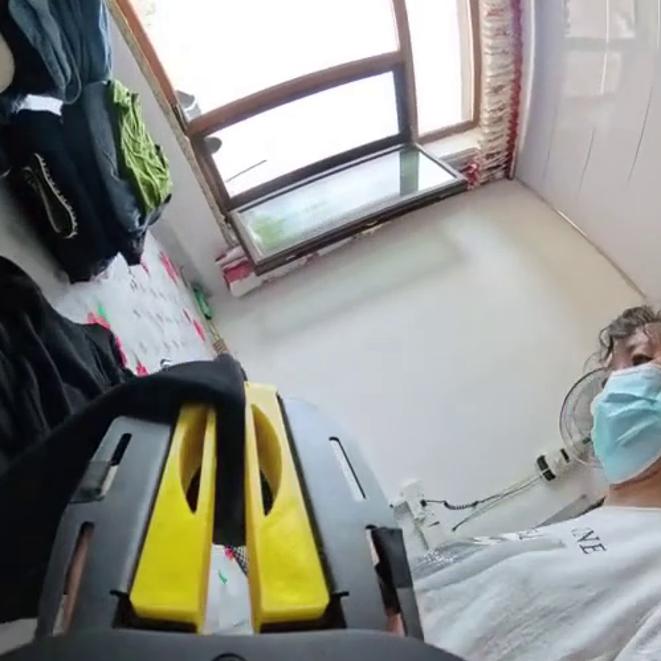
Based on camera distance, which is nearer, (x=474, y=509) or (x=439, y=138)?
(x=474, y=509)

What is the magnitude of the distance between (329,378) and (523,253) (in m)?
1.850

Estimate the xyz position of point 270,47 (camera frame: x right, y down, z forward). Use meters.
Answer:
(-0.288, -1.974, 2.185)

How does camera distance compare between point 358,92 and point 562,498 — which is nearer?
point 562,498

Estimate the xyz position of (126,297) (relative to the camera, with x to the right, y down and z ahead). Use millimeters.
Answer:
(-691, -132, 1150)

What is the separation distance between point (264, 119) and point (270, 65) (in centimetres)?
43.1

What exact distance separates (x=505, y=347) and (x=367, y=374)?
96.0cm

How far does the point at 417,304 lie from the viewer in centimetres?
272.0

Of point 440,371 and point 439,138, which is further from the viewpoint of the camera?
point 439,138

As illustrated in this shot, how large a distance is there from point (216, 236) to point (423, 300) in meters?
1.621

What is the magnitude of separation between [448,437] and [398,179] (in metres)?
2.205

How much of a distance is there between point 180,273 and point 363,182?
1.758 m

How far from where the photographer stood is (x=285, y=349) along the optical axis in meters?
2.711

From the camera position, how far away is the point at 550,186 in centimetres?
293.3

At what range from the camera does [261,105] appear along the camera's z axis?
2.486m

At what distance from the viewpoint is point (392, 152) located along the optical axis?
321.4 centimetres

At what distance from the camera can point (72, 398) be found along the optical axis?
0.447 m

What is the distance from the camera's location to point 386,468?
84.05 inches

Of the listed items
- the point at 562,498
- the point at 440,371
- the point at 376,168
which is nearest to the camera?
the point at 562,498

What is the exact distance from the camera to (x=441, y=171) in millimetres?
2903

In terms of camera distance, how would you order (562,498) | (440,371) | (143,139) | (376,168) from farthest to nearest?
(376,168) → (440,371) → (562,498) → (143,139)

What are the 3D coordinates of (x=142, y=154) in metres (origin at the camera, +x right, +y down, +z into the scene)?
(-0.440, -0.457, 0.800)

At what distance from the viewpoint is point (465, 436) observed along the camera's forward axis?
216.7cm
